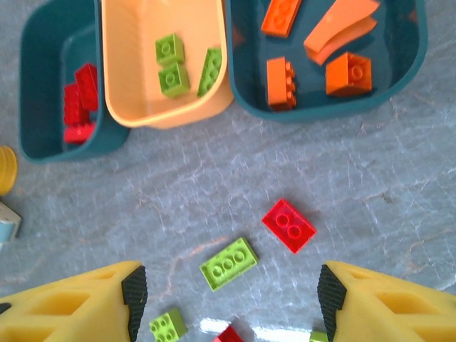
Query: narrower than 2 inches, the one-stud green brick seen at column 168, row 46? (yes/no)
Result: yes
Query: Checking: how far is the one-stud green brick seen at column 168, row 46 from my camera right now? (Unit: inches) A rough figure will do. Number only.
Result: 14
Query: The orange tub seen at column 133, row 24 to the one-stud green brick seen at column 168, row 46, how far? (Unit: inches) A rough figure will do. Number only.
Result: 3
